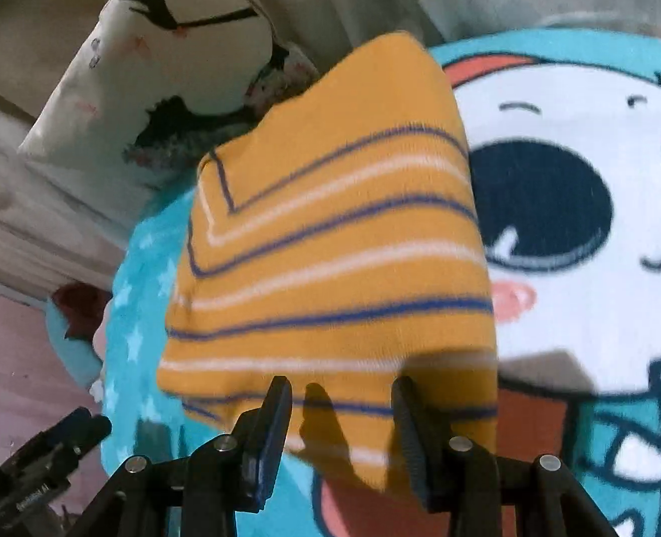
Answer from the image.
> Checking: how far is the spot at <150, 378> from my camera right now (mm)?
Around 297 millimetres.
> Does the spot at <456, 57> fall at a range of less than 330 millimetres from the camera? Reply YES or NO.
YES
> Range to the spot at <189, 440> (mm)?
Somewhere near 225 millimetres.
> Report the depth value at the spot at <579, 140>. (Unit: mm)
139 millimetres or so.
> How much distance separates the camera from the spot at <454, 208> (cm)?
Somewhere near 11.8 centimetres.
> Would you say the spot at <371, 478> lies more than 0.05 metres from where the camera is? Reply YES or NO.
YES
